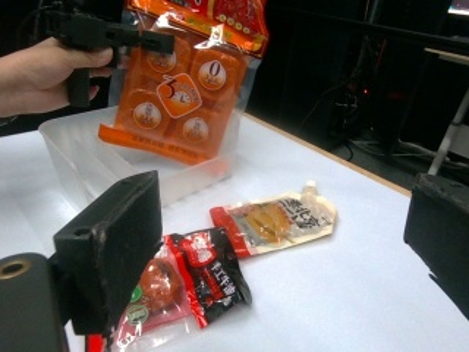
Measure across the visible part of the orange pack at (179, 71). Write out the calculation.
Physical size ≈ 16.6 cm
Edges: (130, 60), (250, 87)
Apparent size = √((250 − 130)² + (87 − 60)²) = 123 px
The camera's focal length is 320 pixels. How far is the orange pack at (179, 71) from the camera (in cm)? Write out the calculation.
Depth = focal length × physical size ÷ apparent size = 320 × 16.6 ÷ 123 = 43.2 cm
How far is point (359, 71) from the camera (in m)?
1.943
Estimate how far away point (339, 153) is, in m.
1.978
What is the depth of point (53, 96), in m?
0.383
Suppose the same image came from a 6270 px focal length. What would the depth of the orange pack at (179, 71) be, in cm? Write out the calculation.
Depth = focal length × physical size ÷ apparent size = 6270 × 16.6 ÷ 123 = 846.2 cm
